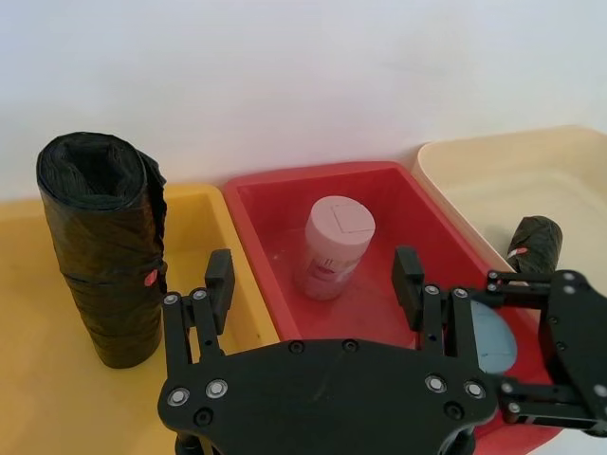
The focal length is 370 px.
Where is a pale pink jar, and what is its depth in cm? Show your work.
Pixel: (335, 245)
Opposite edges: (306, 239), (361, 258)
Apparent size = √((361 − 306)² + (258 − 239)²) = 58 px
Real size ≈ 4.5 cm
Distance = focal length × real size / apparent size = 370 × 4.5 / 58 = 28.7 cm
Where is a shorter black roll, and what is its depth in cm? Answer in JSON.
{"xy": [535, 243], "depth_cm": 40.1}
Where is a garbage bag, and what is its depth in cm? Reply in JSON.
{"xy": [105, 257], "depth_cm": 16.1}
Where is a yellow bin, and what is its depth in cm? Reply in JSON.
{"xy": [38, 379], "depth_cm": 23.2}
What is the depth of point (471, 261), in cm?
31.4
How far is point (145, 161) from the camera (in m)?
0.163
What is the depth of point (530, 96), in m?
0.442
